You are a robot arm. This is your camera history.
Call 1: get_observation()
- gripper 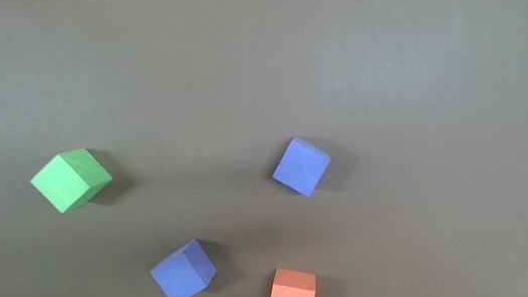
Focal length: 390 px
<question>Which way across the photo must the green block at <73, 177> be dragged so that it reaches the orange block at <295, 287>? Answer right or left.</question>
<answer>right</answer>
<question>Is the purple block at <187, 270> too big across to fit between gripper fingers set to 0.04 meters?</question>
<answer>yes</answer>
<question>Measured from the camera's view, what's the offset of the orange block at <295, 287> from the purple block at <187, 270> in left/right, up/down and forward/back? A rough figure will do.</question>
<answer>right: 0.15 meters, down: 0.03 meters, forward: 0.02 meters</answer>
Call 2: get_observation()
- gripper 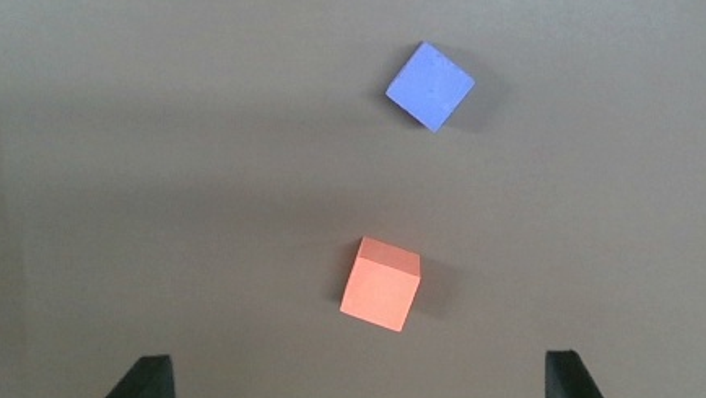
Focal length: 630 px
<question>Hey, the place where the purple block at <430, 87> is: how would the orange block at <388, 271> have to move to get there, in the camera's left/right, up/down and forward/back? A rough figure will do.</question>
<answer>right: 0.04 meters, up: 0.17 meters, back: 0.03 meters</answer>
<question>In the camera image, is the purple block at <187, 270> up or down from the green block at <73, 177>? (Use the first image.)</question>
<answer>down</answer>
